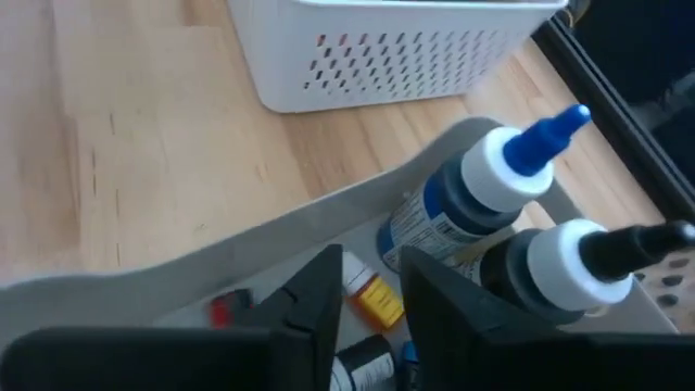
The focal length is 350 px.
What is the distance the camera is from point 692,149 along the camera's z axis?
171.8cm

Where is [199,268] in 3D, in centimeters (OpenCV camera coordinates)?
(-5.4, 2.6, 13.1)

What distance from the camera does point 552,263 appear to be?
114 millimetres

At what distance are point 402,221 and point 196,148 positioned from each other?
120 mm

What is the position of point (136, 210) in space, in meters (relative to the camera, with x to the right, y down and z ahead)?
(-0.102, 0.006, 0.172)

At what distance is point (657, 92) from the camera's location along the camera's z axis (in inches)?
71.33

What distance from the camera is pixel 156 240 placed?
169mm

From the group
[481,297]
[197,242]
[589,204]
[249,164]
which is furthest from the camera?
[589,204]

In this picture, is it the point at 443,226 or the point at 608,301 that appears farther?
the point at 443,226

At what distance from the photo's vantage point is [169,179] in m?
0.18

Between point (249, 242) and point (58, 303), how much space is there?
2.36 inches

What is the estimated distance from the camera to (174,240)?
0.17 metres

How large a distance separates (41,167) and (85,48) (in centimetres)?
8.1

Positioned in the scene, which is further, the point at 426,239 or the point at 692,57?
the point at 692,57

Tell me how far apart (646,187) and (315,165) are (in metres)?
0.28

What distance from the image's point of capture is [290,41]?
0.536 ft

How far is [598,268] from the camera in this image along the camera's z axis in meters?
0.10

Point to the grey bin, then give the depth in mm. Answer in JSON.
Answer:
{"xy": [163, 270], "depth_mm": 115}
